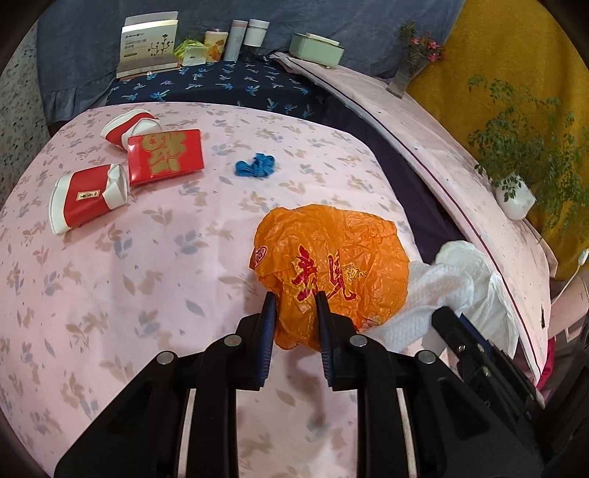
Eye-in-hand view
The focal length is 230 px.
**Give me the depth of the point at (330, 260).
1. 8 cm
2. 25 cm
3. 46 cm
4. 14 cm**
4

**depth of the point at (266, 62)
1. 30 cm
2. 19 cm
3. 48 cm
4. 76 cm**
4

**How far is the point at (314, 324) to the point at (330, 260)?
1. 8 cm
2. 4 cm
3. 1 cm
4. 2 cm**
2

